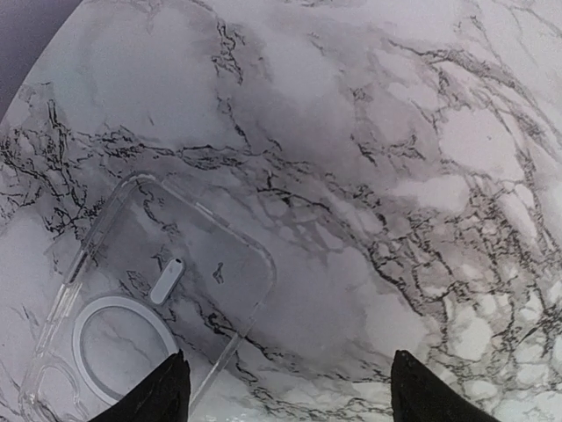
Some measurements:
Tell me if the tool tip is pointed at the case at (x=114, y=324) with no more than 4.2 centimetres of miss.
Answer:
No.
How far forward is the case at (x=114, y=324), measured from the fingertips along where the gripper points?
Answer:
1.7 centimetres.
